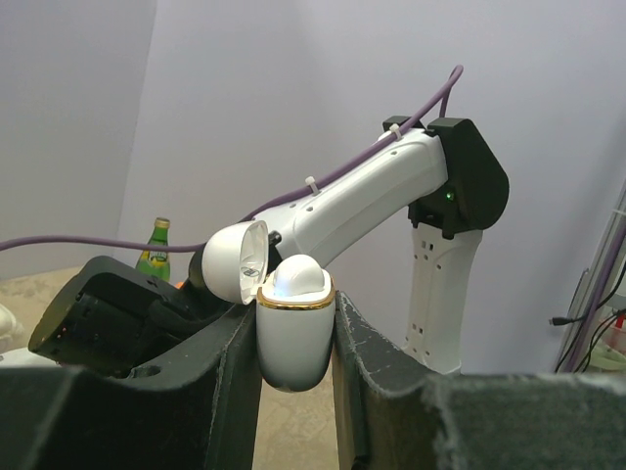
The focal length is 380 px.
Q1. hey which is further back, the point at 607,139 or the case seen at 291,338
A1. The point at 607,139.

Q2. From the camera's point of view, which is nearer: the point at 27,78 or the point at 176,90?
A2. The point at 27,78.

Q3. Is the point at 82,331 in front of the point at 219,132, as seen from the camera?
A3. Yep.

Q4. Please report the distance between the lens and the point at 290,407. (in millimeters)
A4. 577 mm.

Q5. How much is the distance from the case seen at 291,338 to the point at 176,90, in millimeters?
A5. 919 mm.

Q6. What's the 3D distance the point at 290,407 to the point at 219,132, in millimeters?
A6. 599 mm.

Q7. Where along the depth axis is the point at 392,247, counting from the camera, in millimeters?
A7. 781 mm.

